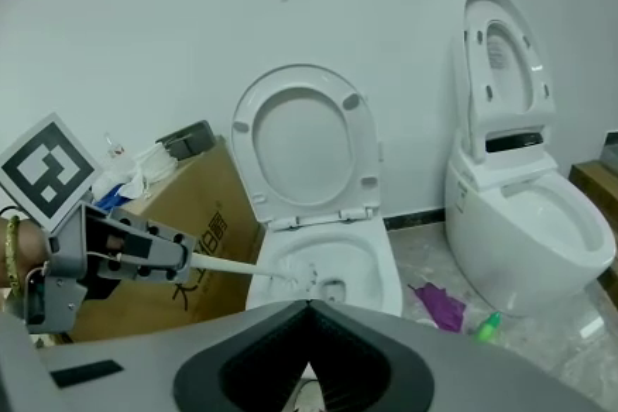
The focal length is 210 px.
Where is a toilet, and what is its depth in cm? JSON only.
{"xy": [305, 147], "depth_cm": 52.2}
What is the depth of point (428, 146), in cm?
79.4
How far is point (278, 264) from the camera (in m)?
0.586
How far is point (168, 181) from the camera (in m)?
0.538
